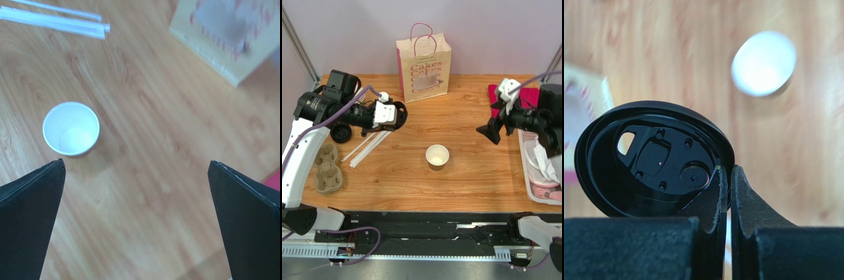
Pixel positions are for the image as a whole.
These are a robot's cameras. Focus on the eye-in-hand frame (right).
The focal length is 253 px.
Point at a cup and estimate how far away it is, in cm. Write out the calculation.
Location: (764, 63)
Edges: (743, 44), (784, 82)
Size in the image = sqrt((784 - 743)^2 + (82 - 44)^2) = 56 px
Actual size: about 8.9 cm
Distance from the camera = focal length * actual size / size in the image = 253 * 8.9 / 56 = 40.2 cm
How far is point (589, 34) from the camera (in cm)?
61.3
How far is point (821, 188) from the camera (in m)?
0.431
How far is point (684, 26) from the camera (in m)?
0.536
